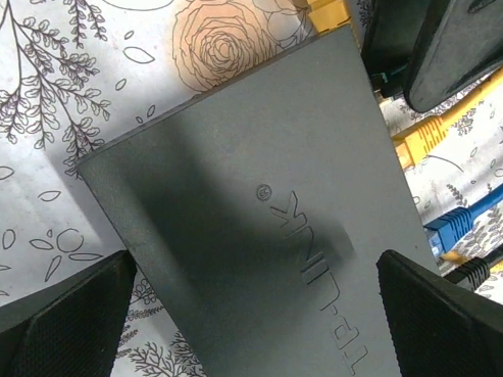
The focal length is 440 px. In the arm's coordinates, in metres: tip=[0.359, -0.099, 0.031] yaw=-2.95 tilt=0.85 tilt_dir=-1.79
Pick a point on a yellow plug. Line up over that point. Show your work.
Yellow plug: pixel (329, 8)
Going straight down, the gripper lands at: (256, 255)
Error right in the picture ≈ 0.031 m
Error up in the picture ≈ 0.086 m
Picture right, in the arm's axes = (cos(yaw), sin(yaw)) = (cos(-2.95), sin(-2.95)) = (-0.982, -0.190)
Picture up, in the arm's axes = (-sin(yaw), cos(yaw)) = (0.190, -0.982)
Move = error right × picture right + error up × picture up = 0.031 × (-0.982, -0.190) + 0.086 × (0.190, -0.982) = (-0.014, -0.090) m
New position = tip + move = (0.359, -0.099) + (-0.014, -0.090) = (0.345, -0.189) m
Length of the move = √((-0.014)² + (-0.090)²) = 0.091 m
Lined up to begin with (within 0.02 m)? 0.091 ≥ 0.02, so no
